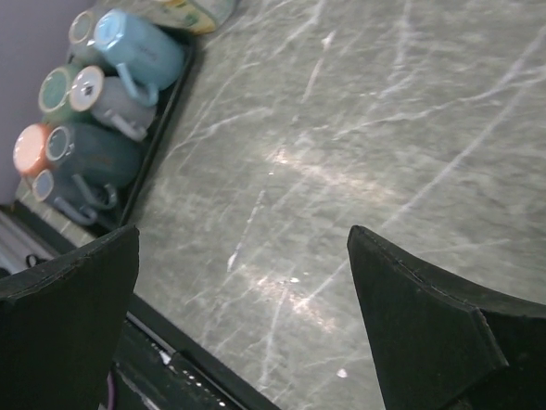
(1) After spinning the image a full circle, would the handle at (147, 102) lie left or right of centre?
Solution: left
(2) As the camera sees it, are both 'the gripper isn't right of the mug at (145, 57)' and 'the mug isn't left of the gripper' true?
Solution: no
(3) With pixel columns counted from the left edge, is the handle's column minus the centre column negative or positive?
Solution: negative
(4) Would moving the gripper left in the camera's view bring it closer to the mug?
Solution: yes
